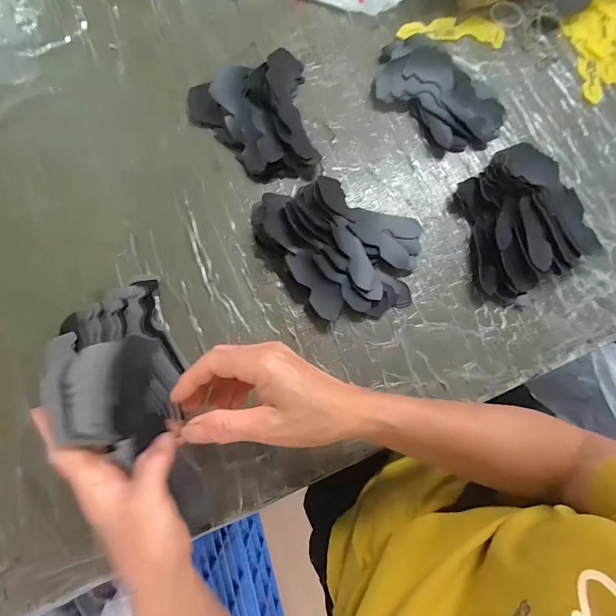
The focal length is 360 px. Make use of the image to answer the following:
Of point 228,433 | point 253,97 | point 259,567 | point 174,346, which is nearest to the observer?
point 228,433

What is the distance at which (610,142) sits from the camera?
18.27 inches

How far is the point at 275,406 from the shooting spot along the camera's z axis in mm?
242

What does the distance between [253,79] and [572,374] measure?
0.665m

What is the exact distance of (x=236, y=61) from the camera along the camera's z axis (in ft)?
1.564

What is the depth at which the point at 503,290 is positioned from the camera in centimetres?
40.2

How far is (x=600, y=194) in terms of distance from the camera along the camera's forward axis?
17.52 inches

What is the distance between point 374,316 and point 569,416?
49.6cm

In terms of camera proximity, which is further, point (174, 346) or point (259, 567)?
point (259, 567)

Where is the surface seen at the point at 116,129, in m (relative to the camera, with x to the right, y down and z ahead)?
(-0.238, -0.221, 0.447)

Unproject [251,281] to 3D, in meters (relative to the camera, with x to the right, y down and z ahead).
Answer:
(-0.064, -0.030, 0.410)

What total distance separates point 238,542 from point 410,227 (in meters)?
0.731

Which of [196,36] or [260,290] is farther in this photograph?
[196,36]

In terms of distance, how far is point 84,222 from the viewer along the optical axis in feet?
1.353

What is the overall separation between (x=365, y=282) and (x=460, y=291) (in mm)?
117

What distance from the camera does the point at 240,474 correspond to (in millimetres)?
358

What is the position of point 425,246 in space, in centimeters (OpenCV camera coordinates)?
(14.0, -7.3, 42.8)

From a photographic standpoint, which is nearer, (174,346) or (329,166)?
(174,346)

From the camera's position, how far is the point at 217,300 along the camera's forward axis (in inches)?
15.94

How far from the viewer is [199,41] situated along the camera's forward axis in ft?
1.555

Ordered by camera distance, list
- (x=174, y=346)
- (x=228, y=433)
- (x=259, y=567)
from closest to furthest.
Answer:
(x=228, y=433) < (x=174, y=346) < (x=259, y=567)

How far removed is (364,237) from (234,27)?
0.347m

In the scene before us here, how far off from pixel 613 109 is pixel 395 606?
0.619m
